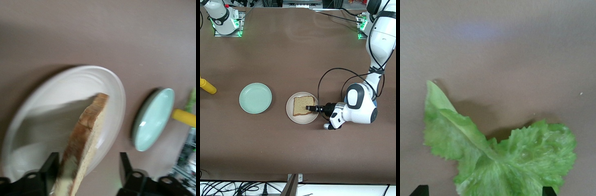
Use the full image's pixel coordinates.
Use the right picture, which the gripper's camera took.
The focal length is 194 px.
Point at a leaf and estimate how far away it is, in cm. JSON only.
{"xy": [499, 164], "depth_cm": 19.1}
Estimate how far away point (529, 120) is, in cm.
18.4
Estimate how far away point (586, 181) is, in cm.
21.6
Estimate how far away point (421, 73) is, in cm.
16.2
